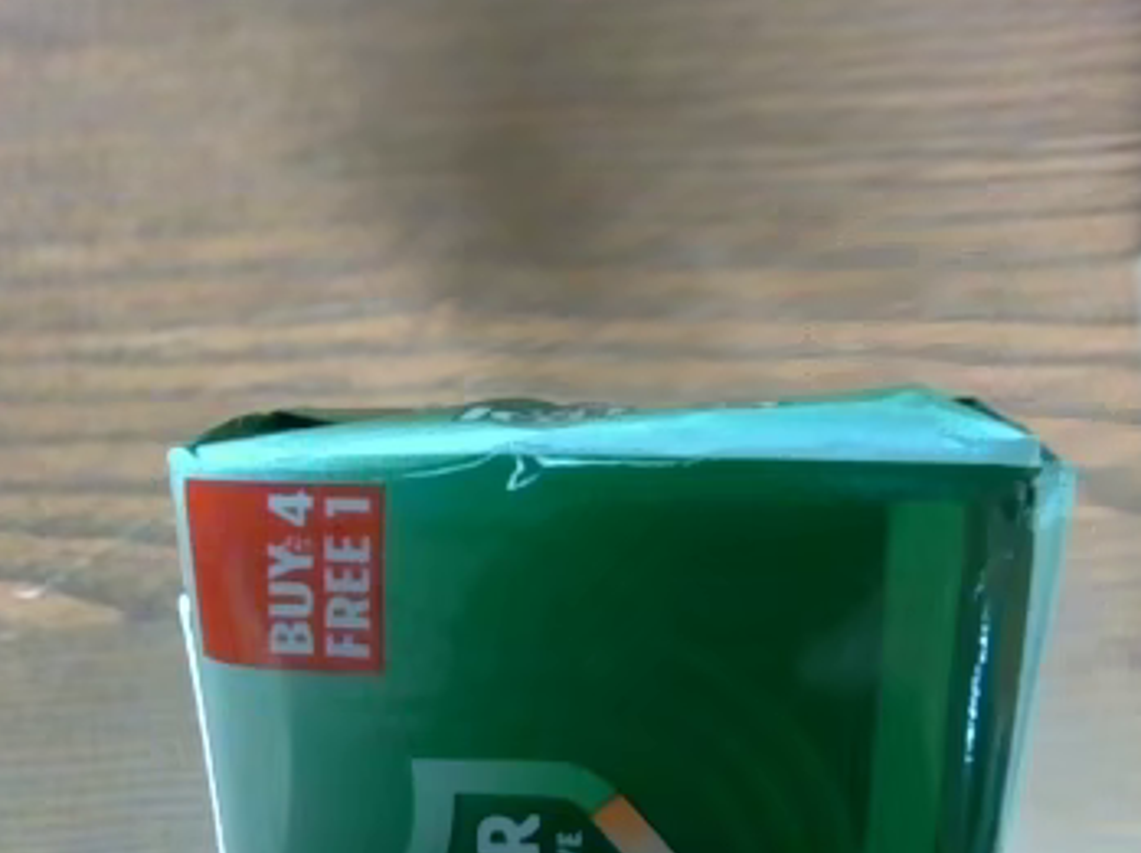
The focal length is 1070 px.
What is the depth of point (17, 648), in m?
0.269
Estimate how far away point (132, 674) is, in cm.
26.9
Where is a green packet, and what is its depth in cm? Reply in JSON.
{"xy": [616, 648], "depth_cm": 6.3}
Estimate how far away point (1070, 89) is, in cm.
25.5
